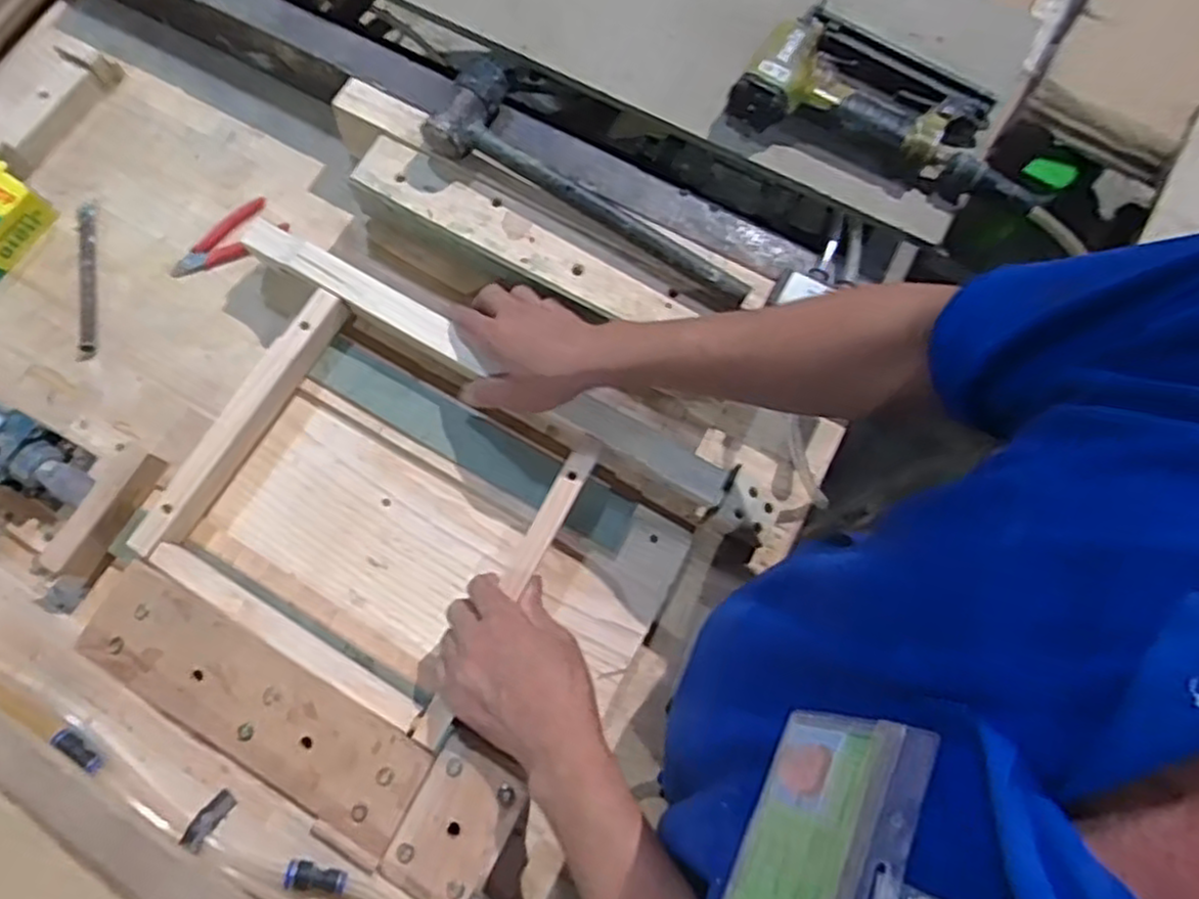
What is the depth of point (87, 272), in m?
0.758
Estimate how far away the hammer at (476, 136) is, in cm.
67.9
